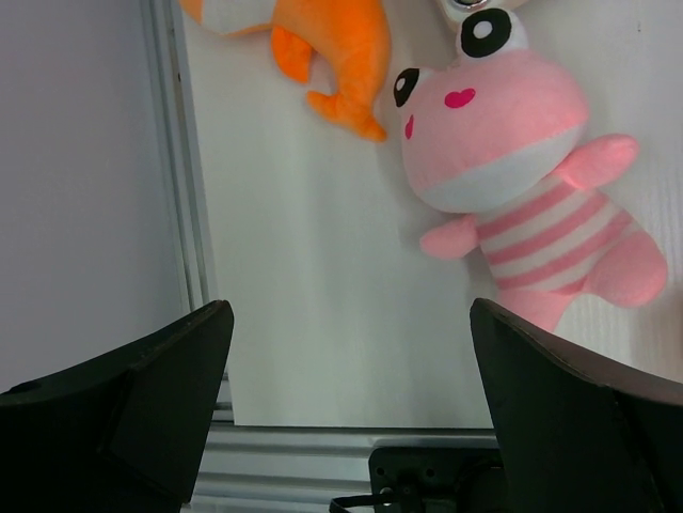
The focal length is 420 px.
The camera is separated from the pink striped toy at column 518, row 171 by 23.1 cm.
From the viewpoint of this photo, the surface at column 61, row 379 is 7.9 cm away.
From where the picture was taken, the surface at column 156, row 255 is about 42.4 cm away.
